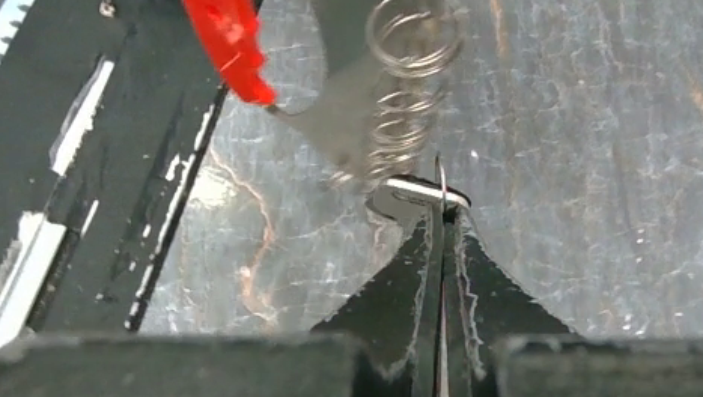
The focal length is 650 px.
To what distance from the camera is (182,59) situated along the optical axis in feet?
1.323

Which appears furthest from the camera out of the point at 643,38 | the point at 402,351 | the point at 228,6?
the point at 643,38

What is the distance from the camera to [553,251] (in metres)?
0.417

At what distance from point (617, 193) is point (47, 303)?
0.351m

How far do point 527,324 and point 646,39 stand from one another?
0.466 meters

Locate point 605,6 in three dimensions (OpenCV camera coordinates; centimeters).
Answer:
(19.8, -14.9, 47.5)

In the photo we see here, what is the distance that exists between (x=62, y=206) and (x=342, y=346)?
14.56 inches

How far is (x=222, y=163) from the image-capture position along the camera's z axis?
0.395 meters

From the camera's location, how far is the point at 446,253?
0.112 metres

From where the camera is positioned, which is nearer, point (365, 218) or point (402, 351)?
point (402, 351)

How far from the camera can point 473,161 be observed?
1.387 ft

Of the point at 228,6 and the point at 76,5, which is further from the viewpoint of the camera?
the point at 76,5

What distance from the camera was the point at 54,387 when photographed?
3.5 cm

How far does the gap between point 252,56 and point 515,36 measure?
29.2 cm

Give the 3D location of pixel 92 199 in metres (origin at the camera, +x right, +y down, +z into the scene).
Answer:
(-0.138, -0.001, 0.377)

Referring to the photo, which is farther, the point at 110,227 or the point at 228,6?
the point at 110,227

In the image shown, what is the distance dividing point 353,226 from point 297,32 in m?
0.132

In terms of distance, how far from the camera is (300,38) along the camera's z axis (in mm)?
423

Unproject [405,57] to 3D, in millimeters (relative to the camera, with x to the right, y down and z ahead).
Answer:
(14, -36, 164)

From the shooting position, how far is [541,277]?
411 mm

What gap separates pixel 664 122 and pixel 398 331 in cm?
44.8

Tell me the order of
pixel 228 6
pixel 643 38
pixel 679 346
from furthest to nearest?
1. pixel 643 38
2. pixel 228 6
3. pixel 679 346

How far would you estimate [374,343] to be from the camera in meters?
0.077
